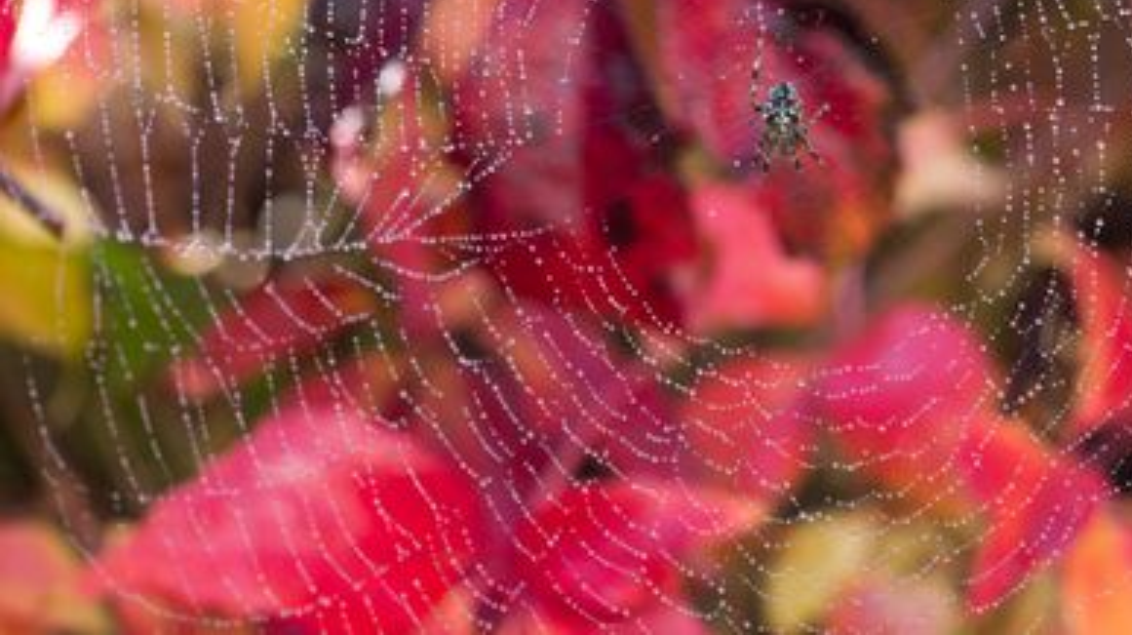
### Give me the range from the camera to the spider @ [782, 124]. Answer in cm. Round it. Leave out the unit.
63

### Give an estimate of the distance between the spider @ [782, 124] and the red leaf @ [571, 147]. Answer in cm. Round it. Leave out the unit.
4

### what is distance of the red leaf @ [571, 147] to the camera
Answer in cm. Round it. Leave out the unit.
62

